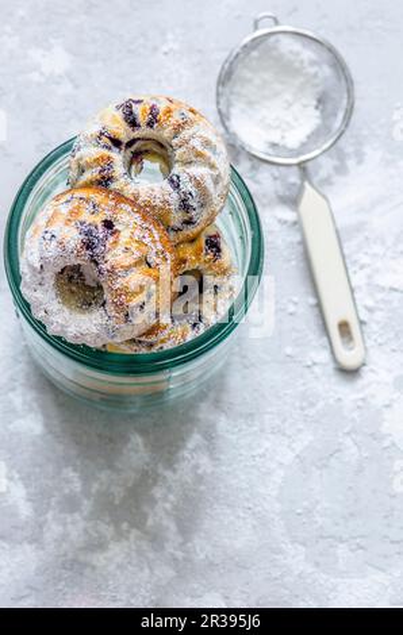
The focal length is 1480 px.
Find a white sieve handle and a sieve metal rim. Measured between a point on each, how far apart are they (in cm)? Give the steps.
White sieve handle: pixel (332, 278), depth ≈ 73.0 cm
Sieve metal rim: pixel (242, 50), depth ≈ 74.3 cm
Gap in the image plane ≈ 12.3 cm
Depth gap = 74.3 - 73.0 = 1.3 cm
Distance = sqrt(gap in the image plane^2 + depth gap^2) = sqrt(12.3^2 + 1.3^2) = 12.4 cm
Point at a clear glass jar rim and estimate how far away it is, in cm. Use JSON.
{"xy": [145, 357], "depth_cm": 61.9}
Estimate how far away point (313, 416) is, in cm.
73.1
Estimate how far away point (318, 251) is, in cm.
73.1
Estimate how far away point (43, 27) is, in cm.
74.5
